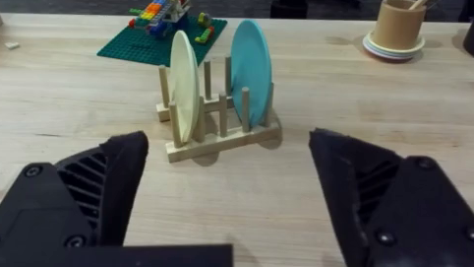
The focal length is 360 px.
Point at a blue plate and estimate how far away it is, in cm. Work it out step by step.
Pixel: (252, 71)
Edge pixels: (251, 20), (251, 126)
Size in the image = 126 − 20 = 106 px
Real size ≈ 11.0 cm
Distance from the camera = focal length × real size / size in the image = 360 × 11.0 / 106 = 37.4 cm
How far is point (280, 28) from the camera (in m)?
0.61
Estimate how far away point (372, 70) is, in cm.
50.8
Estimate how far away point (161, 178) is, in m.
0.36
